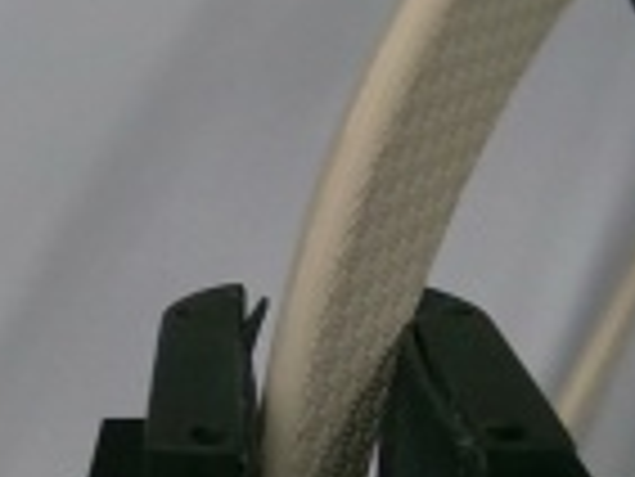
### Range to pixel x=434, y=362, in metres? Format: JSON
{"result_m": 0.086}

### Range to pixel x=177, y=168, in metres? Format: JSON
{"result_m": 0.255}

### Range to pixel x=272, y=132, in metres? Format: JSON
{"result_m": 0.261}

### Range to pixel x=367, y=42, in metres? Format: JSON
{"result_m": 0.278}

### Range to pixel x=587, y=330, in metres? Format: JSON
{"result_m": 0.227}

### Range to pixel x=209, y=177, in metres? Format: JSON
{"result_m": 0.253}

